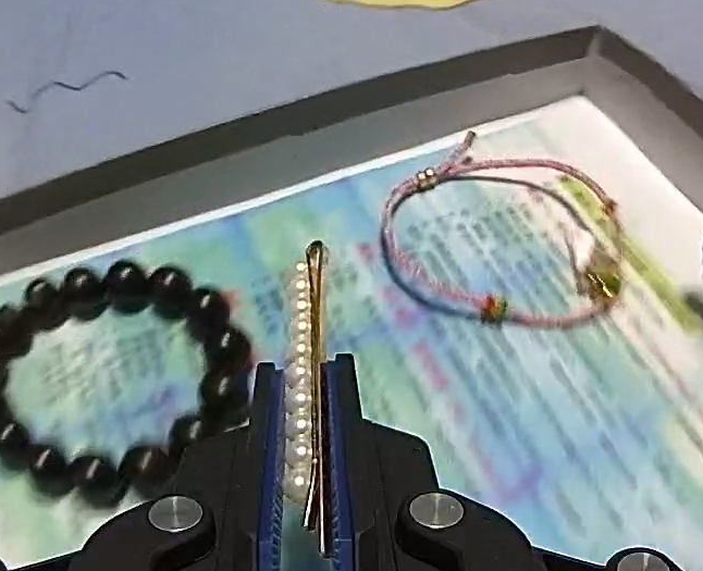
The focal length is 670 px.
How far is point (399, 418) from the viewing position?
7.25 inches

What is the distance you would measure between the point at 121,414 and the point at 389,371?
7.8cm

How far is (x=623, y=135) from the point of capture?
0.25m

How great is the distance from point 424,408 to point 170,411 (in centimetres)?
7.2

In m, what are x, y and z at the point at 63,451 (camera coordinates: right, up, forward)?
(-0.080, -0.049, 0.173)

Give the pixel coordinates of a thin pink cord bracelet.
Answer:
[500,239]

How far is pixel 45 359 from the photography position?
0.632ft

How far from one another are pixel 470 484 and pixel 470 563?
0.354ft

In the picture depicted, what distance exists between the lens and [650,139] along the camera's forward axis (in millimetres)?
239

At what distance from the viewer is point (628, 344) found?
0.20 m

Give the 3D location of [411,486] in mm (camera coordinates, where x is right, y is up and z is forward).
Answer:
(8, -26, 84)

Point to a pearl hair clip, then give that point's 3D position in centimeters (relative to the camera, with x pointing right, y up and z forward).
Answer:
(309, 326), at (-0.8, -0.8, 13.4)

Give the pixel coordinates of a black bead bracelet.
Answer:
(108, 375)

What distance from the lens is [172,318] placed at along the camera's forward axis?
0.20 m

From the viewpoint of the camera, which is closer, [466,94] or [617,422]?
[617,422]

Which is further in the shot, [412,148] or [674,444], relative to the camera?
[412,148]

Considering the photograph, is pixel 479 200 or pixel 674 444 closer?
pixel 674 444

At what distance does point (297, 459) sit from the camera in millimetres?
112

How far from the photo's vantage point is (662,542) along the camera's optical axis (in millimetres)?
157

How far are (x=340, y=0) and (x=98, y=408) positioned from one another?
0.23 metres
